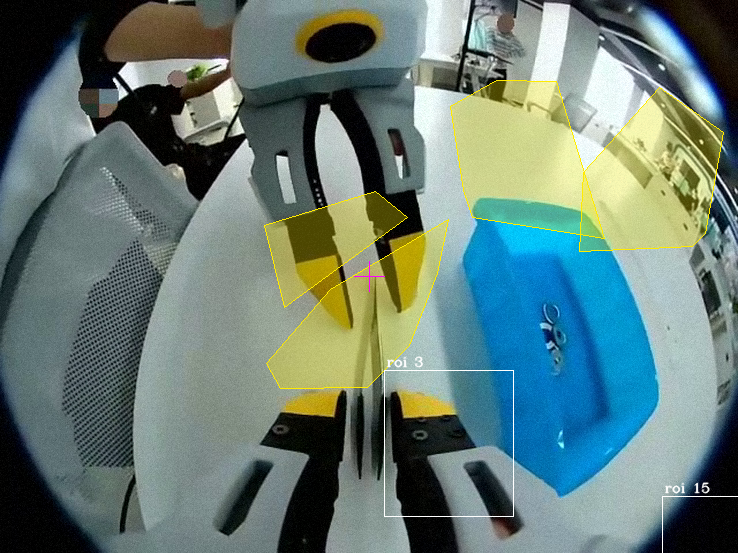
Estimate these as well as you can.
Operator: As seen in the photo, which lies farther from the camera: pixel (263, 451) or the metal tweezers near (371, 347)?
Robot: metal tweezers near (371, 347)
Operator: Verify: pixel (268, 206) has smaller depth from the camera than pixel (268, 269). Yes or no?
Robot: yes
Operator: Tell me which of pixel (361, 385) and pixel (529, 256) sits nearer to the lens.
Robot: pixel (361, 385)
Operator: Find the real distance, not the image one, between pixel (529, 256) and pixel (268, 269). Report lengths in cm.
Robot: 20.4
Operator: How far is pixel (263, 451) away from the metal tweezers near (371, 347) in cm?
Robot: 9.0
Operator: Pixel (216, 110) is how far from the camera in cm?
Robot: 200.1
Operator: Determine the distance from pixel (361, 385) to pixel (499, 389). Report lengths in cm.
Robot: 8.0
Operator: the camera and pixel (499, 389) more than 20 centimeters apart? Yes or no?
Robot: no
